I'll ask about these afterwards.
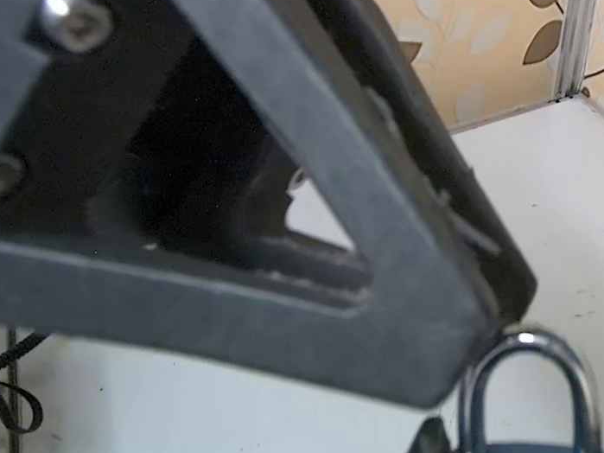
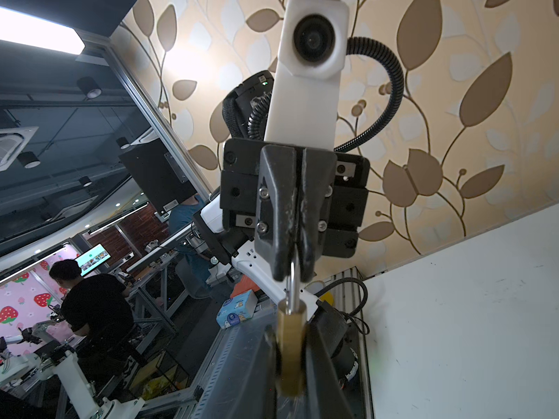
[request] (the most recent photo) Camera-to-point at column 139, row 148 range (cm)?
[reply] 81.6
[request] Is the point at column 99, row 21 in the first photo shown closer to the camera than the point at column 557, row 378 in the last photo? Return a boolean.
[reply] True
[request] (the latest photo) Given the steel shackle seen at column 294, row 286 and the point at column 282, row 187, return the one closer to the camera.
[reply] steel shackle seen at column 294, row 286
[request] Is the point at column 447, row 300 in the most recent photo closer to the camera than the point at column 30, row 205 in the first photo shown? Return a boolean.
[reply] False
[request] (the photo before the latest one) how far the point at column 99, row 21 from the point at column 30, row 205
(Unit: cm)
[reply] 2.5
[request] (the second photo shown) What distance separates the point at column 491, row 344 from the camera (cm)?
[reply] 37.4
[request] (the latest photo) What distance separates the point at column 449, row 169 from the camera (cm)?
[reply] 59.6
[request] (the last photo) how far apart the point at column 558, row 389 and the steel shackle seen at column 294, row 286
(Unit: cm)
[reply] 45.5
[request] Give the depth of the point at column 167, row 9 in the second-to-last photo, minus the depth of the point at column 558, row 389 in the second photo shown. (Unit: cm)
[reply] -20.1
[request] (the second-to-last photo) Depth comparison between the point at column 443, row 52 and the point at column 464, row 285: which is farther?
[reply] point at column 443, row 52
